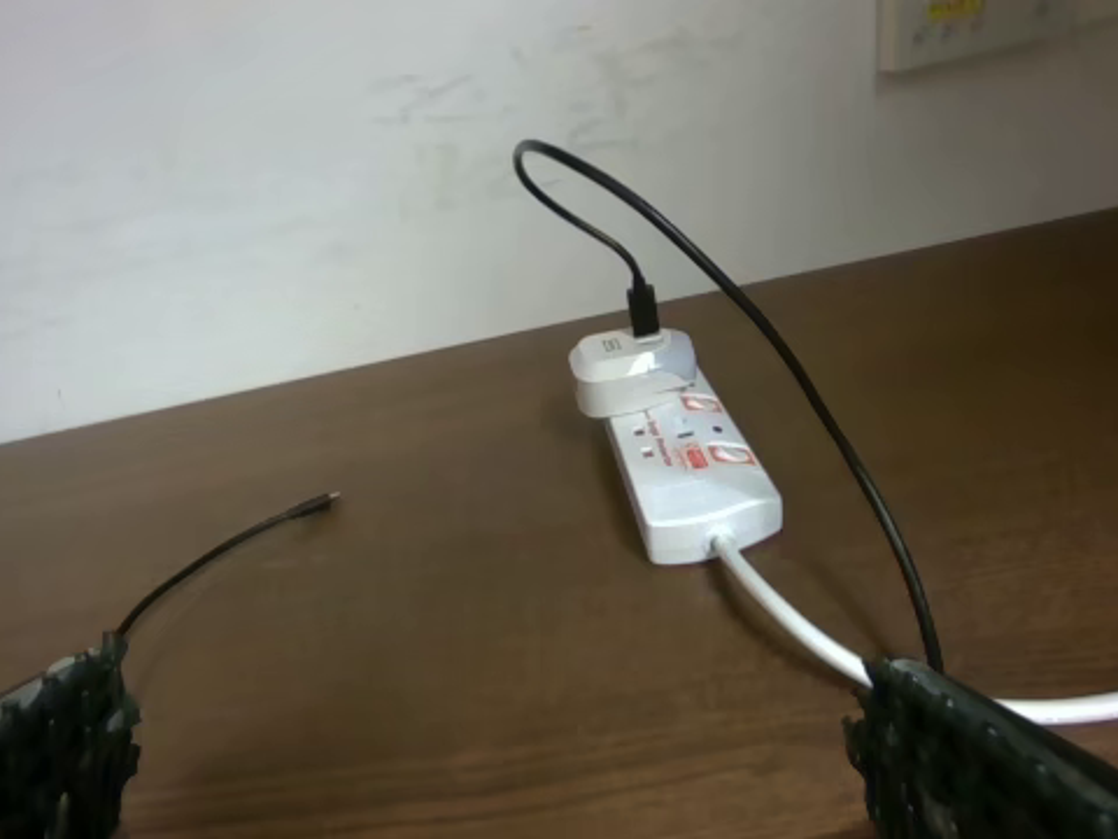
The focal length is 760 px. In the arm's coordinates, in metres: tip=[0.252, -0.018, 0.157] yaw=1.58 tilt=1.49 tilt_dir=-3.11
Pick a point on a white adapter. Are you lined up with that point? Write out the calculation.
White adapter: at (634, 371)
Spot straight below the gripper: below the image
Offset right in the image ≈ 0.050 m
Offset up in the image ≈ 0.312 m
Image right, in the arm's axes = (cos(yaw), sin(yaw)) = (cos(1.58), sin(1.58)) = (-0.009, 1.000)
Image up, in the arm's axes = (-sin(yaw), cos(yaw)) = (-1.000, -0.009)
Move = offset right * image right + offset up * image up = 0.050 * (-0.009, 1.000) + 0.312 * (-1.000, -0.009) = (-0.312, 0.047) m
New position = tip + move = (0.252, -0.018) + (-0.312, 0.047) = (-0.060, 0.029) m
Distance to move = sqrt((-0.312)^2 + 0.047^2) = 0.316 m
Lined up (within 0.02 m)? 0.316 >= 0.02, so no
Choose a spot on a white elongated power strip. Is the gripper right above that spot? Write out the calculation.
White elongated power strip: at (702, 490)
Spot straight below the gripper: below the image
Offset right in the image ≈ 0.065 m
Offset up in the image ≈ 0.227 m
Image right, in the arm's axes = (cos(yaw), sin(yaw)) = (cos(1.58), sin(1.58)) = (-0.009, 1.000)
Image up, in the arm's axes = (-sin(yaw), cos(yaw)) = (-1.000, -0.009)
Move = offset right * image right + offset up * image up = 0.065 * (-0.009, 1.000) + 0.227 * (-1.000, -0.009) = (-0.228, 0.063) m
New position = tip + move = (0.252, -0.018) + (-0.228, 0.063) = (0.024, 0.045) m
Distance to move = sqrt((-0.228)^2 + 0.063^2) = 0.237 m
Lined up (within 0.02 m)? 0.237 >= 0.02, so no
